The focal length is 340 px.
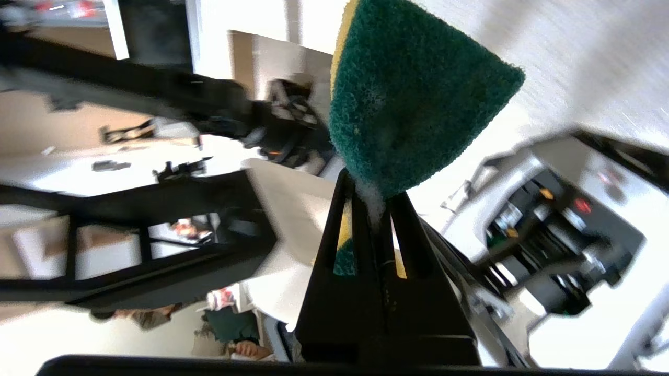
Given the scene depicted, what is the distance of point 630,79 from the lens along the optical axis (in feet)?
0.649

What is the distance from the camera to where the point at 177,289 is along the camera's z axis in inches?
9.10

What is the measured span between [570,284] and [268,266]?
3.114 feet

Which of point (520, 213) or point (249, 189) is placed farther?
point (520, 213)

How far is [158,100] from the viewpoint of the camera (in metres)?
0.483

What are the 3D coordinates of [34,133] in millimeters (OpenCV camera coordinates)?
(-2511, -448, 2811)

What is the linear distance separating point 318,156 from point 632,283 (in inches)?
29.24

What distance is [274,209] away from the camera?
0.278 m

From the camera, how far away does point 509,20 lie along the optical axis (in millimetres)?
255

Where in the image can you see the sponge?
(413, 99)

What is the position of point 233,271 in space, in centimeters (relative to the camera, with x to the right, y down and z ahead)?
(-7.5, 6.0, 24.6)

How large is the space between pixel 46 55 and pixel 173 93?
0.467 ft

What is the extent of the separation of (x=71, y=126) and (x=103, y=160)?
1.180 ft

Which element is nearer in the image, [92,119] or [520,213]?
[520,213]

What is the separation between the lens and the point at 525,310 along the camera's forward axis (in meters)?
0.975

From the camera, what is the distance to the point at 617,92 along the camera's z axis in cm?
20.4

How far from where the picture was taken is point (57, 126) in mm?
2858

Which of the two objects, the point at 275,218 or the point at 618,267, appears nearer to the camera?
the point at 275,218
